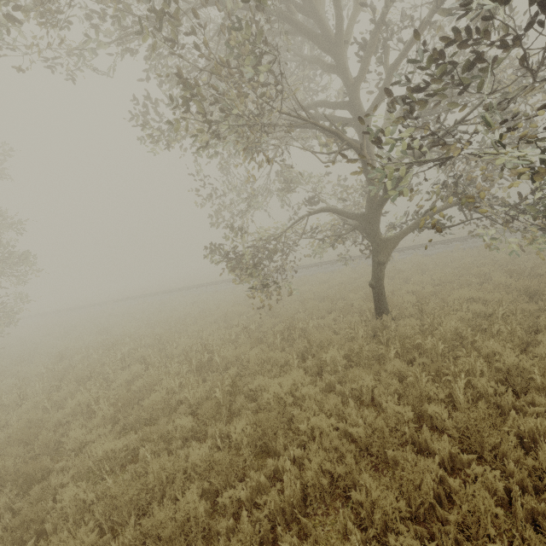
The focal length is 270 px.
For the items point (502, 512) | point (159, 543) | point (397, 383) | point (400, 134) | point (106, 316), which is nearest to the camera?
point (502, 512)

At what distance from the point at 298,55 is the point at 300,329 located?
9.25 metres

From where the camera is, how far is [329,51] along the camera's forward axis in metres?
7.71

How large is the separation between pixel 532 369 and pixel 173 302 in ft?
67.6

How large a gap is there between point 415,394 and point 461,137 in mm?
4130

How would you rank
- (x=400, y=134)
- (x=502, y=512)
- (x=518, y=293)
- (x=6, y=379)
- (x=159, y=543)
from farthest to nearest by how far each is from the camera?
(x=6, y=379)
(x=518, y=293)
(x=400, y=134)
(x=159, y=543)
(x=502, y=512)

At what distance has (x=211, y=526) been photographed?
3.52 meters

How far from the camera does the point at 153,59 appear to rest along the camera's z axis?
279 inches

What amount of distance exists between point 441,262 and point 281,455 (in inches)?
602

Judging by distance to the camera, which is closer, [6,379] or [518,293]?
[518,293]

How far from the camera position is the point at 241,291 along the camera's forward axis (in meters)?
20.7

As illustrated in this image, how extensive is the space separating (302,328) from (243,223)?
5988 mm

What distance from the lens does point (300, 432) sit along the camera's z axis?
4547mm

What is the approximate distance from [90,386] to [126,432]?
2137mm

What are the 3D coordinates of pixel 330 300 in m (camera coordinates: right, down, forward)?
(2.66, 1.28, 12.61)

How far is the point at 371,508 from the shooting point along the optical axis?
10.5 ft

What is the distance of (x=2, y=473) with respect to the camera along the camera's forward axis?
16.1 ft

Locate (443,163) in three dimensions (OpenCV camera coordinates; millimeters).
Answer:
(2900, -1868, 4652)

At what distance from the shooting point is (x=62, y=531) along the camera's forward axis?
3.90 metres

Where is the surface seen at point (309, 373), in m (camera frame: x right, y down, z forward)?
(0.87, 2.42, 6.59)

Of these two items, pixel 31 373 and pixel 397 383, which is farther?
pixel 31 373

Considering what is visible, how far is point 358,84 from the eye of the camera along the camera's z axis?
7.77 m

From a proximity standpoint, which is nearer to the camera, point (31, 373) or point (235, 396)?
point (235, 396)
